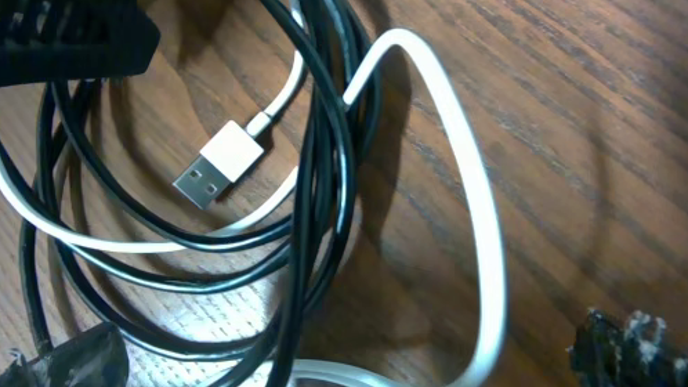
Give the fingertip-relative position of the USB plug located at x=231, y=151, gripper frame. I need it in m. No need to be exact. 0.03m to the left, 0.03m up, 0.06m forward
